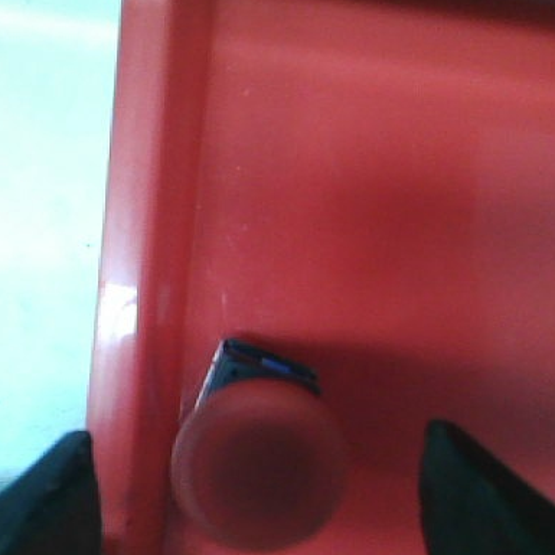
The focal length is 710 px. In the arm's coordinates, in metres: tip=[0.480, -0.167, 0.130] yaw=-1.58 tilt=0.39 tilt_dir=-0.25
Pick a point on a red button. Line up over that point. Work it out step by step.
Red button: at (260, 474)
Going straight down, the gripper lands at: (262, 448)
Error right in the picture ≈ -0.001 m
Error up in the picture ≈ -0.005 m
Picture right, in the arm's axes = (cos(yaw), sin(yaw)) = (cos(-1.58), sin(-1.58)) = (-0.009, -1.000)
Picture up, in the arm's axes = (-sin(yaw), cos(yaw)) = (1.000, -0.009)
Move = error right × picture right + error up × picture up = -0.001 × (-0.009, -1.000) + (-0.005) × (1.000, -0.009) = (-0.005, 0.001) m
Goal = tip + move = (0.480, -0.167) + (-0.005, 0.001) = (0.475, -0.166) m
Length of the move = √((-0.005)² + 0.001²) = 0.005 m
Lined up to begin with (within 0.02 m)? 0.005 < 0.02, so yes
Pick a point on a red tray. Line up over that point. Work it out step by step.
Red tray: at (493, 218)
Going straight down, the gripper lands at: (262, 448)
Error right in the picture ≈ 0.081 m
Error up in the picture ≈ 0.054 m
Picture right, in the arm's axes = (cos(yaw), sin(yaw)) = (cos(-1.58), sin(-1.58)) = (-0.009, -1.000)
Picture up, in the arm's axes = (-sin(yaw), cos(yaw)) = (1.000, -0.009)
Move = error right × picture right + error up × picture up = 0.081 × (-0.009, -1.000) + 0.054 × (1.000, -0.009) = (0.053, -0.081) m
Goal = tip + move = (0.480, -0.167) + (0.053, -0.081) = (0.533, -0.248) m
Length of the move = √(0.053² + (-0.081)²) = 0.097 m
Lined up to begin with (within 0.02 m)? 0.097 ≥ 0.02, so no
